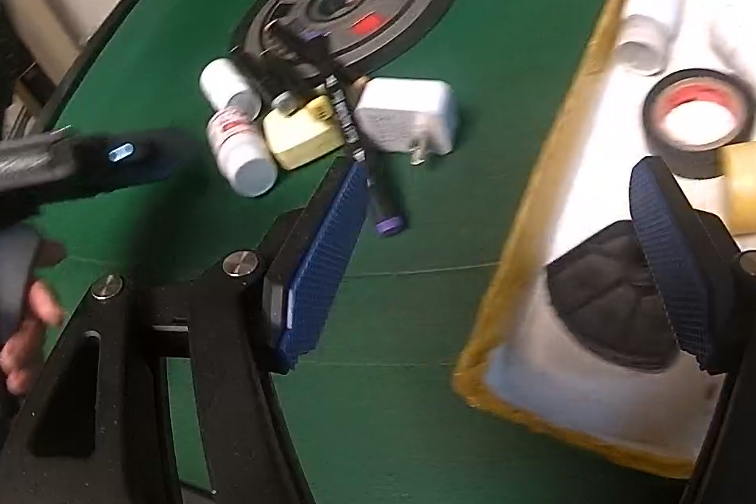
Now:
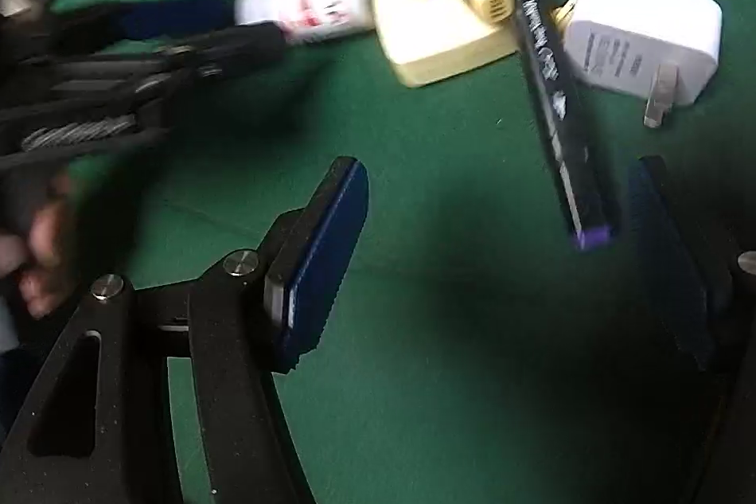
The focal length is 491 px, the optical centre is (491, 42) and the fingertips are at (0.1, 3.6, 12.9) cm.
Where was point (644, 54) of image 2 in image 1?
[404, 122]
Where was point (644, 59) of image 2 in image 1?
[406, 125]
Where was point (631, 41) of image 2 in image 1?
[395, 115]
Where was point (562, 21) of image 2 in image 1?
[358, 112]
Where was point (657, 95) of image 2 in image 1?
[415, 144]
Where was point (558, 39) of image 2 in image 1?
[359, 123]
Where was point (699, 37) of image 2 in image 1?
[432, 104]
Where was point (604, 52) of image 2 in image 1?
[384, 126]
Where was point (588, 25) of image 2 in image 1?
[368, 110]
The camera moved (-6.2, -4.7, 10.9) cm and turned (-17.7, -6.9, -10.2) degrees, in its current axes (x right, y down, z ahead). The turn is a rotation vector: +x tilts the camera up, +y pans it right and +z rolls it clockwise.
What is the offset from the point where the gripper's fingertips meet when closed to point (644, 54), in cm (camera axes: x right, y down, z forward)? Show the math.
Match in image 1: (404, 122)
Lens distortion: small
With the camera's turn undone = (404, 122) rotated by (17.7, 6.9, 10.2) degrees = (465, -42)
Parallax in x = 465 − 644 = -179 px
Pixels from centre = 465 − 491 = -26 px
Depth = (focal length × move right − pixels from centre × move ahead) ÷ parallax = (491 × (-6.2) − (-26) × 10.9) ÷ (-179) = (-3044.2 − (-283.4)) ÷ (-179) = -2760.8 ÷ (-179) = 15.4 cm
Right of the camera ≈ 5.0 cm
Down from the camera ≈ 0.4 cm
Offset = (right, down, depth) − fingertips = (5.0, 0.4, 15.4) − (0.1, 3.6, 12.9) = (4.9, -3.2, 2.5) cm
If I closed now, would that point be between the fingertips? no
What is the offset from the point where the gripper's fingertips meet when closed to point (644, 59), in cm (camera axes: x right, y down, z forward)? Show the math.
Match in image 1: (406, 125)
Lens distortion: small
With the camera's turn undone = (406, 125) rotated by (17.7, 6.9, 10.2) degrees = (466, -38)
Parallax in x = 466 − 644 = -178 px
Pixels from centre = 466 − 491 = -25 px
Depth = (focal length × move right − pixels from centre × move ahead) ÷ parallax = (491 × (-6.2) − (-25) × 10.9) ÷ (-178) = (-3044.2 − (-272.5)) ÷ (-178) = -2771.7 ÷ (-178) = 15.6 cm
Right of the camera ≈ 5.1 cm
Down from the camera ≈ 0.5 cm
Offset = (right, down, depth) − fingertips = (5.1, 0.5, 15.6) − (0.1, 3.6, 12.9) = (5.0, -3.1, 2.7) cm
If I closed now, would that point be between the fingertips? no
